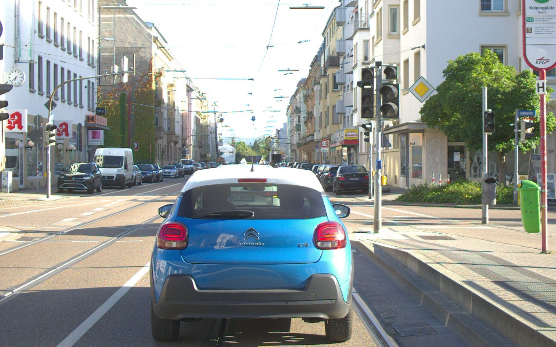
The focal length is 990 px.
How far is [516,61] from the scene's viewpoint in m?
46.7

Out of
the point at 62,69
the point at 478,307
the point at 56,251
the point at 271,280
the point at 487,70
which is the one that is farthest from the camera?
the point at 62,69

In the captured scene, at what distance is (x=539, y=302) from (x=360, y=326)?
1.70 meters

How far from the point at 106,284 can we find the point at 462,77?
28778mm

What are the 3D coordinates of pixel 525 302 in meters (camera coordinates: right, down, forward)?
(2.14, 1.13, 8.52)

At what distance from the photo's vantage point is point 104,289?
461 inches

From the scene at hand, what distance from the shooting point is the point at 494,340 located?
308 inches

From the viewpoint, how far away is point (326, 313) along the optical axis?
7630 millimetres

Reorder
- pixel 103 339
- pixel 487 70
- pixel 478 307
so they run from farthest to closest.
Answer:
pixel 487 70, pixel 478 307, pixel 103 339

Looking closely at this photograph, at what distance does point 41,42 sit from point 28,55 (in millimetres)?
913

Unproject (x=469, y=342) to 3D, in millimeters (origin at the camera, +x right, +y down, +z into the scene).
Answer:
(1623, 1441, 8317)

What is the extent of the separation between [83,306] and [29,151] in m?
41.4

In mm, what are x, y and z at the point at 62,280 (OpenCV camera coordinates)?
(-2742, 1411, 12733)

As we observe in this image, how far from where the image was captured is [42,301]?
10.8 m

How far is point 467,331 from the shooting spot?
8.56 m

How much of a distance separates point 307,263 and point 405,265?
230 inches

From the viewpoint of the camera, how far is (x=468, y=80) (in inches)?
1526

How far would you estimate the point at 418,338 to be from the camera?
8.72 meters

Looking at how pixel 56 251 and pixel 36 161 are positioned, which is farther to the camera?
pixel 36 161

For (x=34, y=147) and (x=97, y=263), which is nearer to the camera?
(x=97, y=263)

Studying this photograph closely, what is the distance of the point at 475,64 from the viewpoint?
1552 inches

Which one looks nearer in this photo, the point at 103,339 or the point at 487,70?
the point at 103,339

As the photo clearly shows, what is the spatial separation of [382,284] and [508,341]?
183 inches
